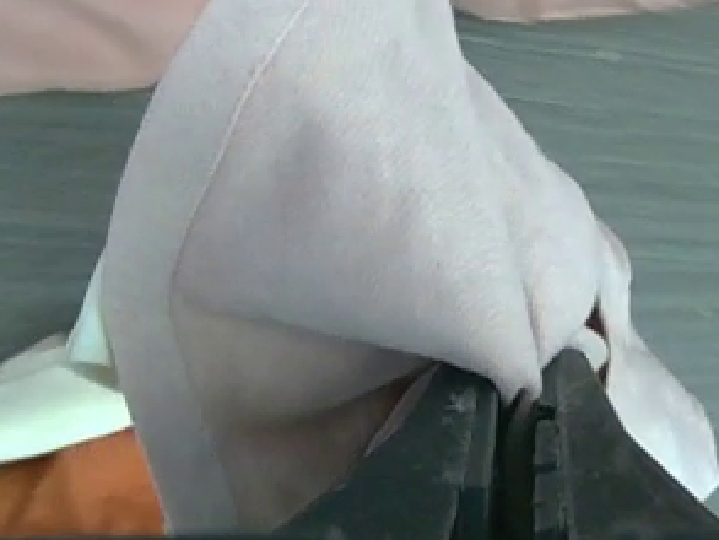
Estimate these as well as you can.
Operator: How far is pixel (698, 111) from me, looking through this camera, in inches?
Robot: About 18.7 inches
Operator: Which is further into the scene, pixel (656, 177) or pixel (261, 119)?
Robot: Pixel (656, 177)
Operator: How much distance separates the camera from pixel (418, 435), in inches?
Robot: About 4.0 inches
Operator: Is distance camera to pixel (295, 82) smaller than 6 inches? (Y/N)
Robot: Y
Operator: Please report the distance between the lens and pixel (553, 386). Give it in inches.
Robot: About 4.5 inches
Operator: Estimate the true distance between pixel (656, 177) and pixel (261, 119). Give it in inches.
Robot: About 14.6 inches
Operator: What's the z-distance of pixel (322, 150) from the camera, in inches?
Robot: About 4.8 inches
